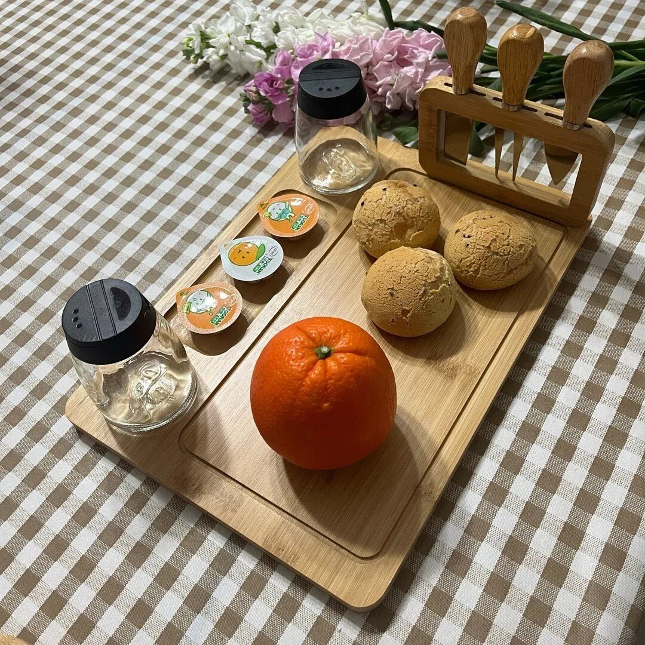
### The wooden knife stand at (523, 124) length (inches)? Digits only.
5.4

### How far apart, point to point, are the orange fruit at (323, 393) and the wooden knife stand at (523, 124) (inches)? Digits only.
9.5

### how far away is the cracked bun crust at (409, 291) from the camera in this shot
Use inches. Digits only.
26.0

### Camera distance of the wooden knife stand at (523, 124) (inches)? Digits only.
26.8

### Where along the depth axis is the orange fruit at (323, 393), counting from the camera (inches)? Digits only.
23.0

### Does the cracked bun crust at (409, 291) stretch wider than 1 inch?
yes

